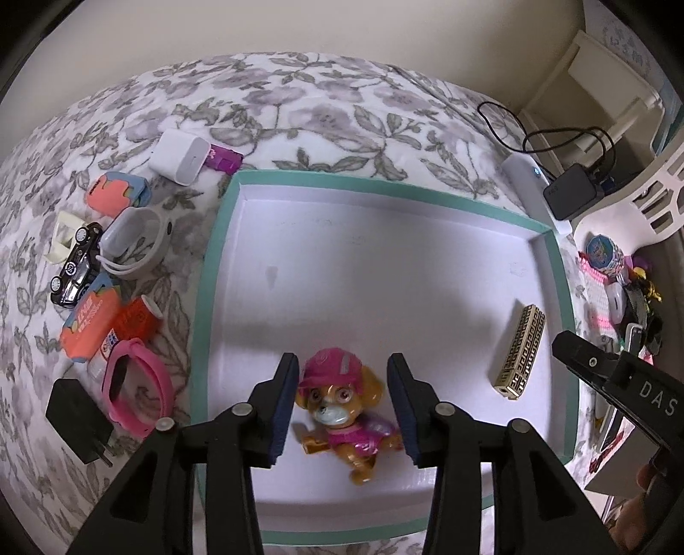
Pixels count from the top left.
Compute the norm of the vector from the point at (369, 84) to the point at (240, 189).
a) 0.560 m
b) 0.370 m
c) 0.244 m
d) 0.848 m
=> c
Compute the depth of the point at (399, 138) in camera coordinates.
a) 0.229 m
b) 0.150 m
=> a
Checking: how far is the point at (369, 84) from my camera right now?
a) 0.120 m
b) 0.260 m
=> b
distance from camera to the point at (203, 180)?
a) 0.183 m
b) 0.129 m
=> a
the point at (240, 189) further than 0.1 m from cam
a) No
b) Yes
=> b
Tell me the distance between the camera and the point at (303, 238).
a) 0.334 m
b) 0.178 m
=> b
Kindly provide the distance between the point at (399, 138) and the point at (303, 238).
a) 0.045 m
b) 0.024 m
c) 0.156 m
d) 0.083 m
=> c
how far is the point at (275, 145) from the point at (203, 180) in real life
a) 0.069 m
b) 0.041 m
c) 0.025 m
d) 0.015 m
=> a
